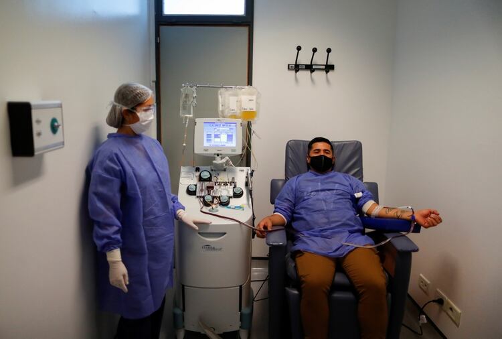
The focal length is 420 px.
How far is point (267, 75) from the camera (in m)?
3.865
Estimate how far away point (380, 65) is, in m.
3.873
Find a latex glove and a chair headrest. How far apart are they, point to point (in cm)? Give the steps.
Latex glove: at (117, 270), depth ≈ 218.3 cm
Chair headrest: at (341, 155), depth ≈ 342.6 cm
Gap in the image plane ≈ 156.1 cm
Depth gap = 342.6 - 218.3 = 124.3 cm
Straight-line distance = sqrt(gap in the image plane^2 + depth gap^2) = sqrt(156.1^2 + 124.3^2) = 199.5 cm
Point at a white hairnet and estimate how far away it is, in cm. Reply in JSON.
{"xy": [126, 101], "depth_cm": 229.0}
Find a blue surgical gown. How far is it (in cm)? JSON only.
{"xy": [133, 222], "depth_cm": 225.1}
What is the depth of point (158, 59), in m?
3.807
